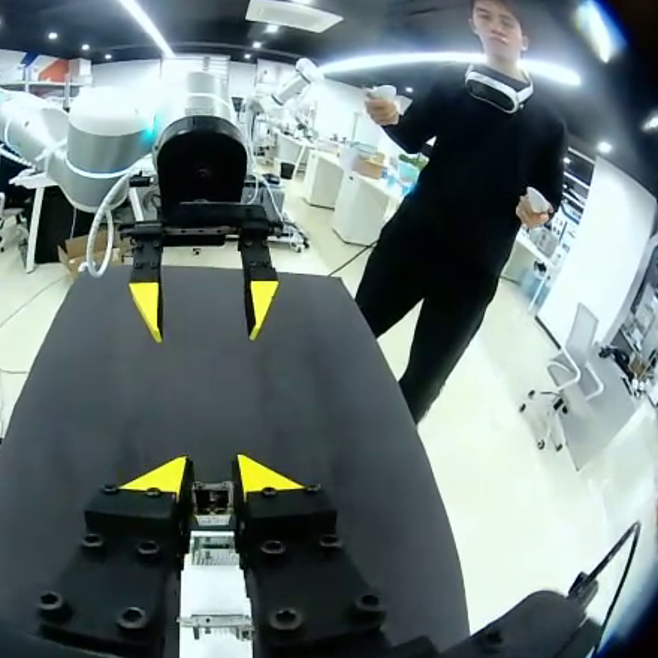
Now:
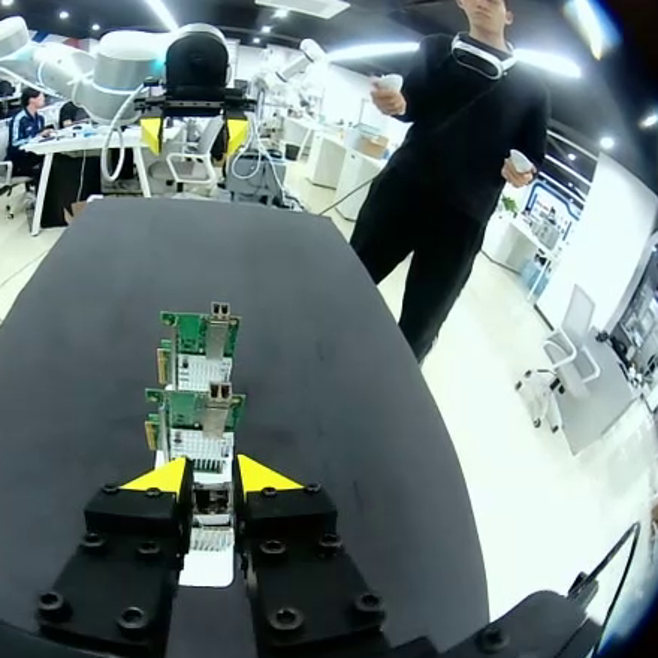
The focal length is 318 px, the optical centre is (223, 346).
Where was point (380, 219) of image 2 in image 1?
[389, 273]
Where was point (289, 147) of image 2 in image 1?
[284, 165]
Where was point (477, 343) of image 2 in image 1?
[481, 367]
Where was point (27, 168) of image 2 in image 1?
[19, 200]
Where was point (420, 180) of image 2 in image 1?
[434, 230]
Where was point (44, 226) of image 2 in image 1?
[38, 262]
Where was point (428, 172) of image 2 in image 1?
[443, 223]
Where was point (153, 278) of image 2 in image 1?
[156, 391]
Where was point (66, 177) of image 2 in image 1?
[59, 210]
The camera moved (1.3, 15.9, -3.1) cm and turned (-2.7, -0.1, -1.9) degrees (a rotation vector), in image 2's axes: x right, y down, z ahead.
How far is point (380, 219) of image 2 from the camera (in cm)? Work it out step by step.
Match in image 1: (389, 273)
Lens distortion: too large to triangulate
Estimated depth ≈ 90.2 cm
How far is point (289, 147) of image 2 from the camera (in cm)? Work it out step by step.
Match in image 1: (284, 165)
Lens distortion: too large to triangulate
Estimated depth ≈ 436.5 cm
